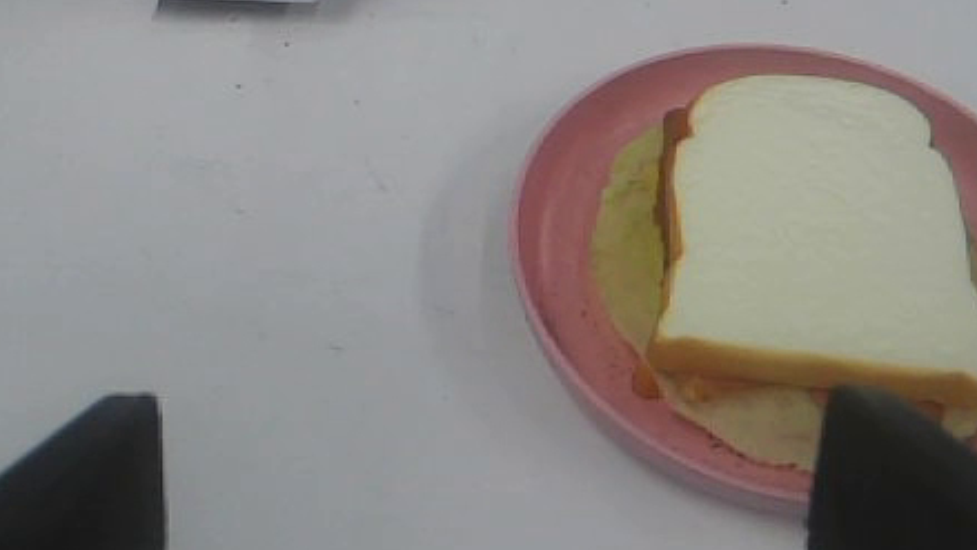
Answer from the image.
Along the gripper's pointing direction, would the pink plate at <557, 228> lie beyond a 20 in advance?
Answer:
no
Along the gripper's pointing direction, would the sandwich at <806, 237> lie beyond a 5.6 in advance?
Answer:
yes
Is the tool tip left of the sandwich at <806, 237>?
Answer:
yes
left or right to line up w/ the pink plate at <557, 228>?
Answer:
Should be right.
